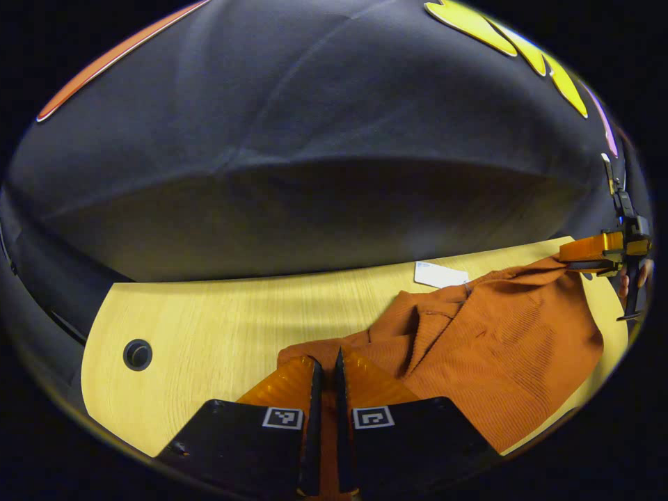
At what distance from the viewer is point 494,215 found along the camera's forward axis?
22.1 centimetres

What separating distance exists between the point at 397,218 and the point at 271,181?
12.3 centimetres

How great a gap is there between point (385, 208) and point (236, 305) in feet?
0.666

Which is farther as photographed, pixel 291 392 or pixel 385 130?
pixel 385 130

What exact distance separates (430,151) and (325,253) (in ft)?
0.517

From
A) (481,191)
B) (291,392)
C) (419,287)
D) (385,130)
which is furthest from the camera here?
(419,287)

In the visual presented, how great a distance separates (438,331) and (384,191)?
0.146m

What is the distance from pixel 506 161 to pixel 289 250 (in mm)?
249

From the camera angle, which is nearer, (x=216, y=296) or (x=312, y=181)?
(x=312, y=181)

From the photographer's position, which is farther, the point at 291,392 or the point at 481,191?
the point at 481,191

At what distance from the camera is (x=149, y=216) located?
15.1 centimetres

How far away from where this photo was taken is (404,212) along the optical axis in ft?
0.659

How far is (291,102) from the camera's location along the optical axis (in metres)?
0.106

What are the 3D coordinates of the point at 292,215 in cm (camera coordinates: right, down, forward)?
(-3.5, -3.4, 18.6)

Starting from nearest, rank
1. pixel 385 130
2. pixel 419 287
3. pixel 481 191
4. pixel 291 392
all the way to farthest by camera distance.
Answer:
1. pixel 291 392
2. pixel 385 130
3. pixel 481 191
4. pixel 419 287

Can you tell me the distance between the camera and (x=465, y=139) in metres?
0.134

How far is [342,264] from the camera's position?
267 millimetres

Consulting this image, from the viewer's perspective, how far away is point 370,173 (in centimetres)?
15.7

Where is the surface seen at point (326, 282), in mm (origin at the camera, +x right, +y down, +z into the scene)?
(-9, 43, 264)

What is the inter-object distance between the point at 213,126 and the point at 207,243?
134 mm

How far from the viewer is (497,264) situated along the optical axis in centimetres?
28.2

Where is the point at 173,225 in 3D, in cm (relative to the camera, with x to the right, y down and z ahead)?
(-14.9, -2.8, 16.8)

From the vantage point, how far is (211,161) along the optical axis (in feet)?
0.415
